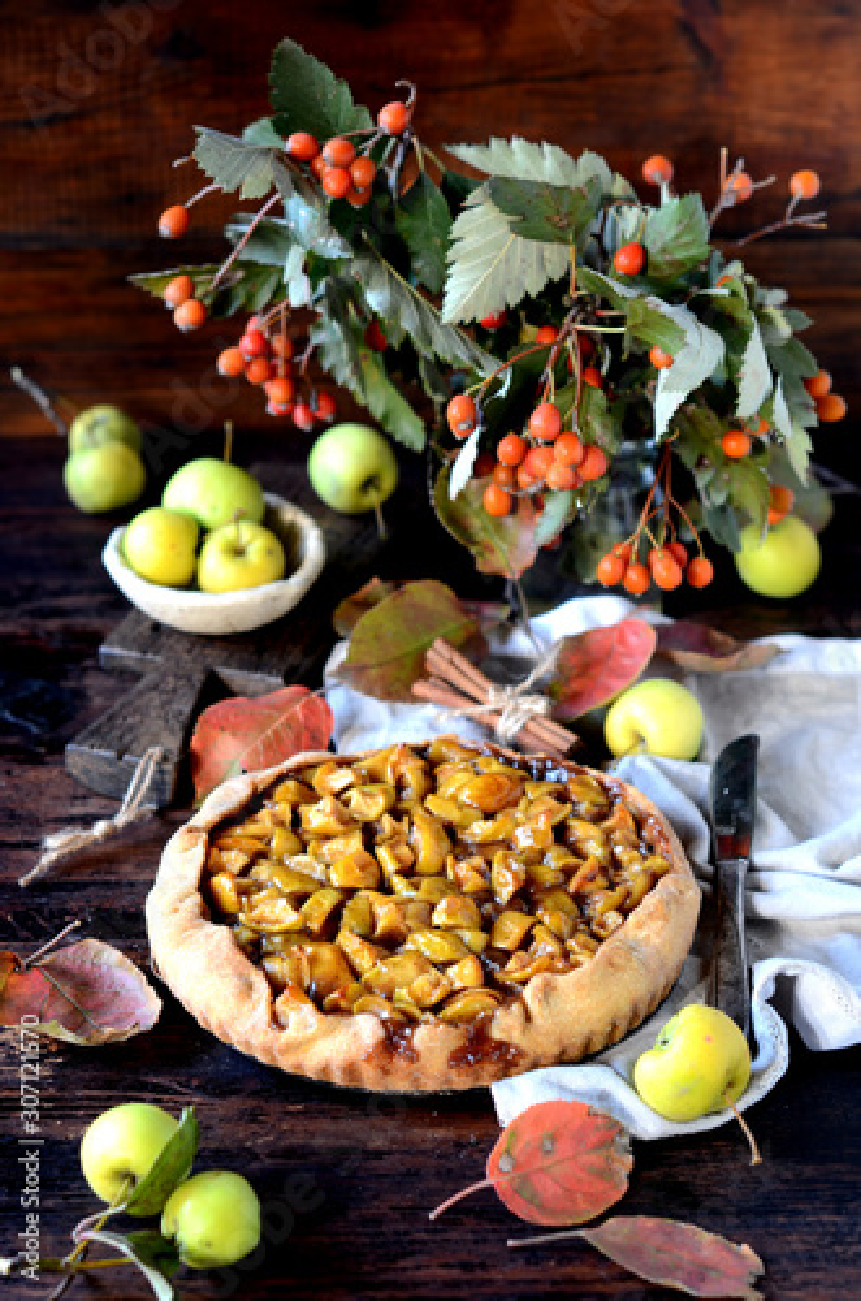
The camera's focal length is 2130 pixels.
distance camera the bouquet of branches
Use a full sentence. The z-distance from the camera to the bouquet of branches is 1113 millimetres.
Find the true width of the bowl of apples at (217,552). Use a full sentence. The width across the bowl of apples at (217,552) works out to 122 millimetres.
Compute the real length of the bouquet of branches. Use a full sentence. The estimate for the length of the bouquet of branches is 355 millimetres.
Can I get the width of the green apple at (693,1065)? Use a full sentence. The real width of the green apple at (693,1065) is roughly 49 millimetres.
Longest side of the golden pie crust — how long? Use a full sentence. The maximum extent of the golden pie crust is roughly 230 millimetres.
